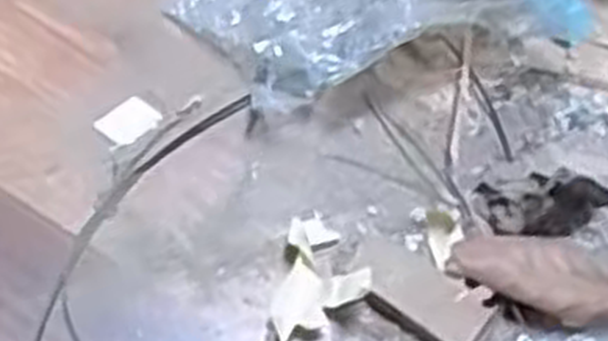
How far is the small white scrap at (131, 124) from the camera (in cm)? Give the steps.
Endpoints: (104, 138), (152, 105)
Real size ≈ 3.8 cm
Size in the image = √((152 − 104)² + (138 − 105)²) = 58 px
Focal length ≈ 1100 px
Depth = focal length × real size ÷ size in the image = 1100 × 3.8 ÷ 58 = 72.1 cm
